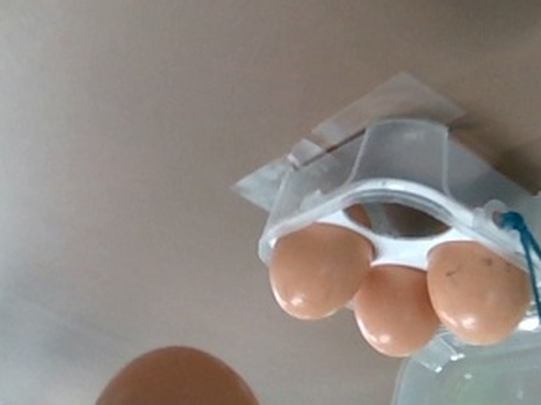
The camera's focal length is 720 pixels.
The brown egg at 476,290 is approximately 40 millimetres in width.
